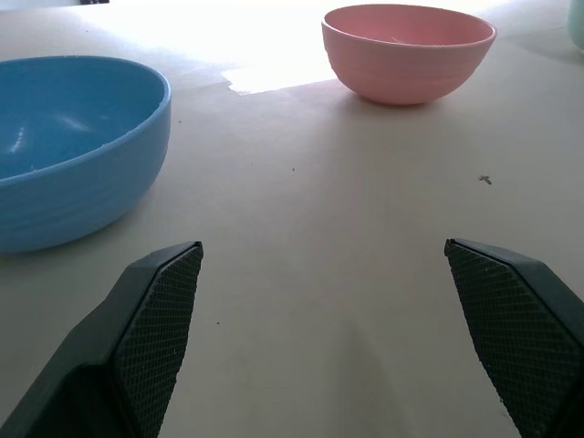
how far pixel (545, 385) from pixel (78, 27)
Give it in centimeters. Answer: Around 58.4 centimetres, point to point.
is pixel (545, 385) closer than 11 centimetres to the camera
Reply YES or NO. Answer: YES
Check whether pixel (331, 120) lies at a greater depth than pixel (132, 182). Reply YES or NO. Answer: YES
